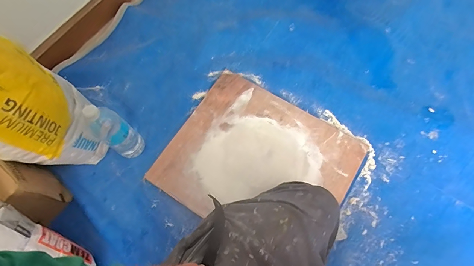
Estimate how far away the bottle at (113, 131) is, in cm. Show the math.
Opposite edges: (85, 106), (140, 154)
Real size ~ 19.0 cm
Size in pixels = sqrt((140 - 85)**2 + (154 - 106)**2) = 73 px
Focal length ~ 280 px
Depth = focal length * real size / size in pixels = 280 * 19.0 / 73 = 72.9 cm
